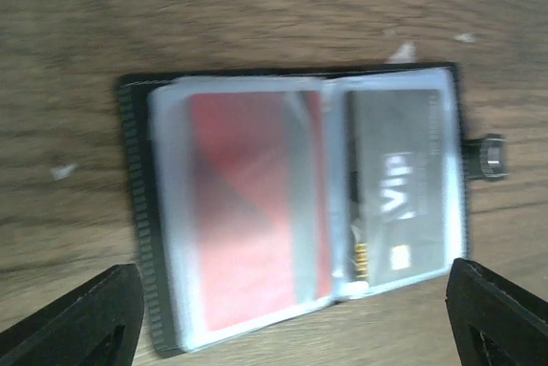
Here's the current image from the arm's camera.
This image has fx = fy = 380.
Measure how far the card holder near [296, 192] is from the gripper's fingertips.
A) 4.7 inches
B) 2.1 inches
B) 2.1 inches
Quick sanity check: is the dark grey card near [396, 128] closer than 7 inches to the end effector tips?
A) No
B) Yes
B) Yes
